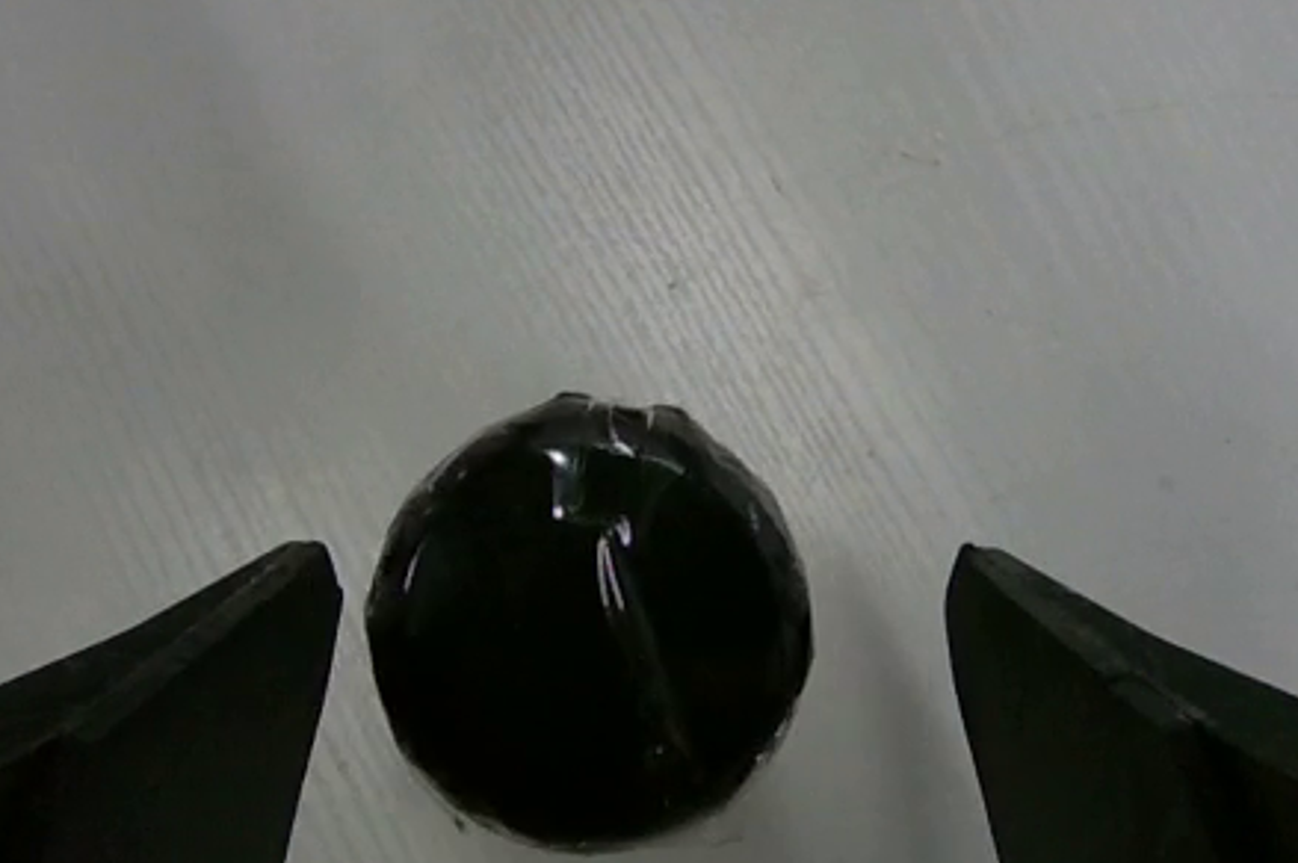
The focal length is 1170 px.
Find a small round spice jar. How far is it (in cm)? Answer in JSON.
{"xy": [586, 619], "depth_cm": 10.1}
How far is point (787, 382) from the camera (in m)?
0.209
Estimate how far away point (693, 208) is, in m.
0.212
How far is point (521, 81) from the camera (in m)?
0.215
